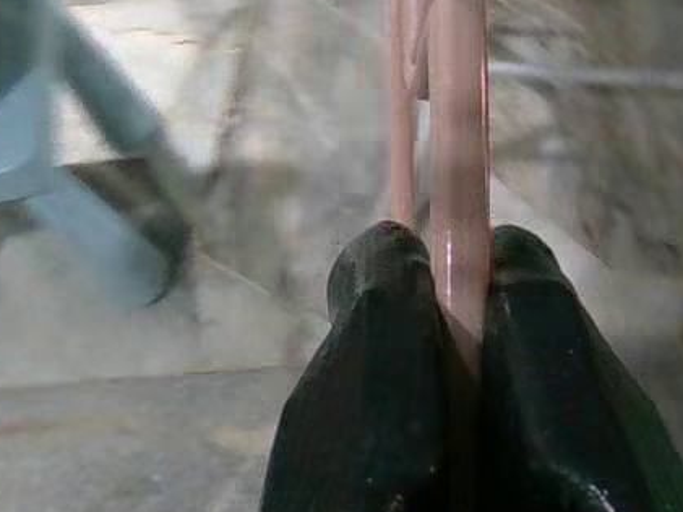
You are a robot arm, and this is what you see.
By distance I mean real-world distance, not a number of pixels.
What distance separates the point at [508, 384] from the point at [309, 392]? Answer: 1.9 cm
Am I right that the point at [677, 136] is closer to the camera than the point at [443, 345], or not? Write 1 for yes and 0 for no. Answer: 0
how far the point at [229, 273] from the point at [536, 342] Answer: 78.7 cm
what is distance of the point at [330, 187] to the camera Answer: 86.6 cm
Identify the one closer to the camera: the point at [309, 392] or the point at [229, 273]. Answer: the point at [309, 392]
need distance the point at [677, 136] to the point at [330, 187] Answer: 47.0 cm
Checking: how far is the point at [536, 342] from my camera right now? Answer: 6.4 cm
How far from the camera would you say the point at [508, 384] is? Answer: 6.3 cm
